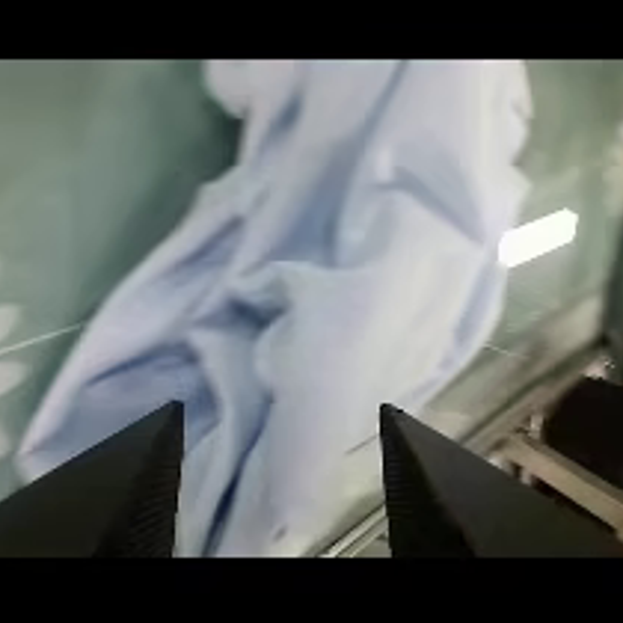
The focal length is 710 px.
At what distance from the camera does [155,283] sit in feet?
0.903

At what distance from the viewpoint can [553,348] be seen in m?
0.601

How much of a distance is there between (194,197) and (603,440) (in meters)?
0.416

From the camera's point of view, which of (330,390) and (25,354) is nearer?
(25,354)

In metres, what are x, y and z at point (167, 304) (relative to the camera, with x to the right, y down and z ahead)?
(-0.057, -0.003, 0.282)

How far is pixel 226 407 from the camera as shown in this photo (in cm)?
32.0

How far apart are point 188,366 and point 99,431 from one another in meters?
0.046

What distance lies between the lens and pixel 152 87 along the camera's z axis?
0.849ft

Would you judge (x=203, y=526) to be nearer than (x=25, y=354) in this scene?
No

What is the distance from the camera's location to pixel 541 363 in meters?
0.590

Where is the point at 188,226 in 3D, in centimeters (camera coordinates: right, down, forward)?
(-4.9, -3.3, 28.1)

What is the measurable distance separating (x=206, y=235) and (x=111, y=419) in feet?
0.270

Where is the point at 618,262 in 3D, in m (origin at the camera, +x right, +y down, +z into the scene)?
(0.284, -0.045, 0.666)

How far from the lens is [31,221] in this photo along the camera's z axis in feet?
0.771

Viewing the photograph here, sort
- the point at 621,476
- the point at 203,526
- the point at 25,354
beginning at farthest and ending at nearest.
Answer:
the point at 621,476, the point at 203,526, the point at 25,354

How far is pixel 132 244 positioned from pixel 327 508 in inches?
8.43

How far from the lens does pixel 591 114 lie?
536 millimetres

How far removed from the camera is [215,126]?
283 millimetres

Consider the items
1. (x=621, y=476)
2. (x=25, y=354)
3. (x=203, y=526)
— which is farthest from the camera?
(x=621, y=476)

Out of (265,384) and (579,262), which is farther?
(579,262)

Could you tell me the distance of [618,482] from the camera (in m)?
0.531

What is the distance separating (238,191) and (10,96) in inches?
4.00

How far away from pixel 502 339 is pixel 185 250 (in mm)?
310
